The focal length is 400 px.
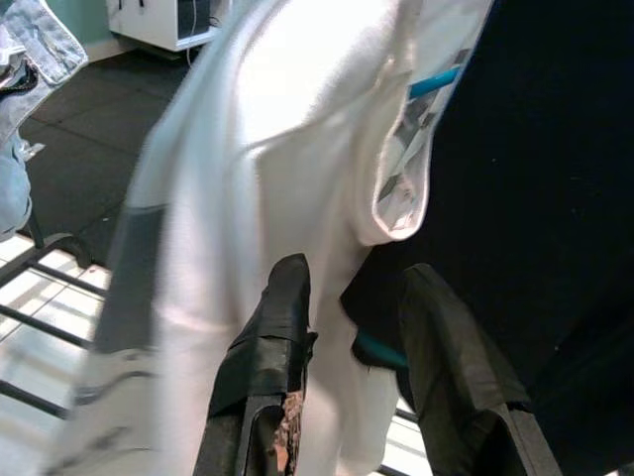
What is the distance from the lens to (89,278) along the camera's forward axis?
0.828 meters

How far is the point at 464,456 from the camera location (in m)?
0.066

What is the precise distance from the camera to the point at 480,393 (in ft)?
0.205

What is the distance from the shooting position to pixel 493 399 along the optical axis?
0.202ft

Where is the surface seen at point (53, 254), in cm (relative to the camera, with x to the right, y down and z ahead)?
(-55.9, 4.4, 84.4)

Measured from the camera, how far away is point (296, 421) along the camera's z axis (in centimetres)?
6.7

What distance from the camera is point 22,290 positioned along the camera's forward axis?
789 mm

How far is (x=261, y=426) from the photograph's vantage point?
2.36 inches

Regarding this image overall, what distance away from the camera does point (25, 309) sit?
767 millimetres

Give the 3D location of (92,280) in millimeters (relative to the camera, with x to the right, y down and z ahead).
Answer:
(-466, 97, 826)

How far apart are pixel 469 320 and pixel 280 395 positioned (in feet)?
0.122

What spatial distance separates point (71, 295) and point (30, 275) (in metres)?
0.102

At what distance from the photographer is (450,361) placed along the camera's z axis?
68mm

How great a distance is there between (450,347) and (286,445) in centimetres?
3.2

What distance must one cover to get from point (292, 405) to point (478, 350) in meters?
0.033

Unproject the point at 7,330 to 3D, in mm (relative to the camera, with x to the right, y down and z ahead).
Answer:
(-559, 175, 720)
